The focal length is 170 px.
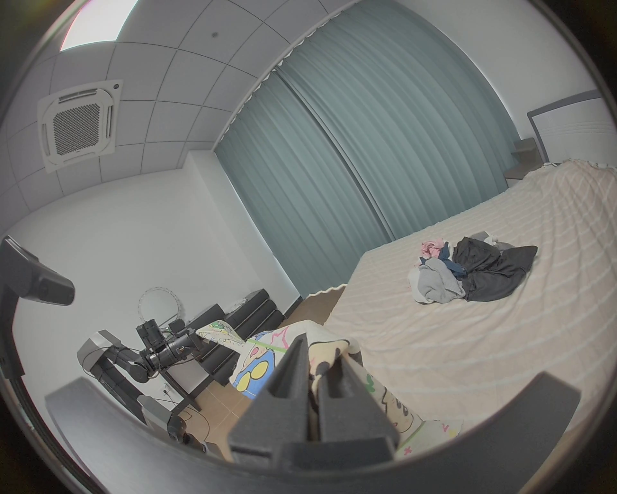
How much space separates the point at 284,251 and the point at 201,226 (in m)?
1.311

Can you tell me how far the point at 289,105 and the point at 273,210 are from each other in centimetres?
135.5

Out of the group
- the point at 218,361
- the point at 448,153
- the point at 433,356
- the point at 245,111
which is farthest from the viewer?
the point at 245,111

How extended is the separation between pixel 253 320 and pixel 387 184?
215.7cm

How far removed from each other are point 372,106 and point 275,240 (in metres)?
2.026

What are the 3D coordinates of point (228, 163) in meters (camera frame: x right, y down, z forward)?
(-1.276, -1.320, 2.317)

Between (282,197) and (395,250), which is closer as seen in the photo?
(395,250)

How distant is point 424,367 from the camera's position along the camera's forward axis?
345 mm

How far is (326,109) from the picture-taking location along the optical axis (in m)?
1.427

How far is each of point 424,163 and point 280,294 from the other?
2.364m

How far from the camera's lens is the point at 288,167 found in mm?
1903

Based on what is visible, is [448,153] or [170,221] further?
[170,221]

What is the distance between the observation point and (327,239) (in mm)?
2059

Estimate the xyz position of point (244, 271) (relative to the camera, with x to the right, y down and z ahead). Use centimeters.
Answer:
(-91.5, 34.3, 228.0)

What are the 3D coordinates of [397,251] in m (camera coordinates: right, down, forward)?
(0.683, 0.034, 1.192)

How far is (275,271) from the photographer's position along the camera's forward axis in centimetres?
245.0

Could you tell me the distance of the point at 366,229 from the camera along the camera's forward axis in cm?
176.7

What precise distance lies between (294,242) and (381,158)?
147.4 cm

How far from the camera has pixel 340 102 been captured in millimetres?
1345

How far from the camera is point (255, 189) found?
7.378ft

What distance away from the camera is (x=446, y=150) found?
1.099 m

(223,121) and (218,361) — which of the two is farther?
(223,121)

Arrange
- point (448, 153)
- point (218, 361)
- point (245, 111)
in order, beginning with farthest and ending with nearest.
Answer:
point (245, 111) → point (218, 361) → point (448, 153)
